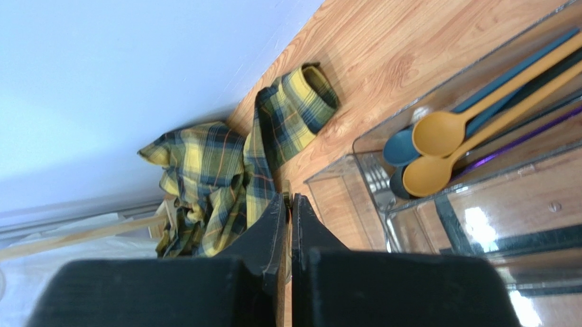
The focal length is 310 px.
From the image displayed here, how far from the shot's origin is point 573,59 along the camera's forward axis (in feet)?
0.745

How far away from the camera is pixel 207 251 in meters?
0.539

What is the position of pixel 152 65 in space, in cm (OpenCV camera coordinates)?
(-18.2, -12.9, 39.9)

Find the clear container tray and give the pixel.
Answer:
(330, 177)

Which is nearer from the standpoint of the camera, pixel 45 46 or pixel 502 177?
pixel 502 177

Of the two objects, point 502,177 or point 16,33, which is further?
point 16,33

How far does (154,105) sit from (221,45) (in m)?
0.162

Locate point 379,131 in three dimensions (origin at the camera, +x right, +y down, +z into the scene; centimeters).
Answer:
(9.4, -3.4, 32.7)

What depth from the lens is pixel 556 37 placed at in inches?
9.13

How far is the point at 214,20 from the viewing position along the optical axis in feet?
1.196

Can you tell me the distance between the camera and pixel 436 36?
0.976ft

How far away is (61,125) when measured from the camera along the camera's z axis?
0.452 metres

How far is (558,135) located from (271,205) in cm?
24.6

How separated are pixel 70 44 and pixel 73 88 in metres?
0.083

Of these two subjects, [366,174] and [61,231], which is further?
[61,231]

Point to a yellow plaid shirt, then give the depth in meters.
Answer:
(217,180), 0.528 meters

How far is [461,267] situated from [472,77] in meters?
0.299

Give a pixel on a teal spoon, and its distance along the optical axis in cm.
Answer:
(401, 146), 32.2 cm

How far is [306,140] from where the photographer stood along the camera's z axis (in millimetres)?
445

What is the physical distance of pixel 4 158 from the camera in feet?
1.597
